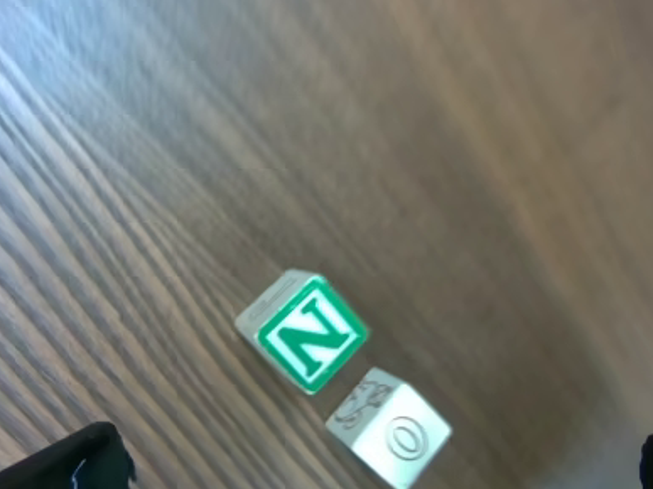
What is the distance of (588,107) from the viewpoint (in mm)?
264

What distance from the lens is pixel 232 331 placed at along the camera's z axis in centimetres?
20.3

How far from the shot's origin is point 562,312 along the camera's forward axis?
0.259 m

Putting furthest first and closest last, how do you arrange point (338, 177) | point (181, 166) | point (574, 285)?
point (574, 285) > point (338, 177) > point (181, 166)

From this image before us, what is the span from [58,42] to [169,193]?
0.056m

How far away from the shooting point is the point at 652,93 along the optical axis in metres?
0.282

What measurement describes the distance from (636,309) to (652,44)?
146mm

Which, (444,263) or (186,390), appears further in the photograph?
(444,263)

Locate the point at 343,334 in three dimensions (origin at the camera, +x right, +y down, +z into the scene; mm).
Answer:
(6, 31, 186)

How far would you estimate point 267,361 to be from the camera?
208mm

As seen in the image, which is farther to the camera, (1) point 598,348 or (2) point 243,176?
(1) point 598,348

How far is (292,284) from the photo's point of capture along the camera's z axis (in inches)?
7.50

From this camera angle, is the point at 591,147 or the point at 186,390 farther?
the point at 591,147

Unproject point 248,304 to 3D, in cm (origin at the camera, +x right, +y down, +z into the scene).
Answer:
(-2.8, 2.2, 20.5)

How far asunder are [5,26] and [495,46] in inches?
7.35

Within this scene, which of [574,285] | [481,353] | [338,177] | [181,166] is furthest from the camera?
[574,285]

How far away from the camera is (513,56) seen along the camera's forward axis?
0.247m

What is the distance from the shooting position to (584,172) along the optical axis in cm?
26.4

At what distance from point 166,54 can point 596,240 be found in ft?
0.705

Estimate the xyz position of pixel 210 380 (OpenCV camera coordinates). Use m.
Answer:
(-0.041, 0.049, 0.201)

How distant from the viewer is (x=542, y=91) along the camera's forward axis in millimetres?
254

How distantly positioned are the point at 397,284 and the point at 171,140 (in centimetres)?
10.2

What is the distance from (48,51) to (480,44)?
16.8 centimetres
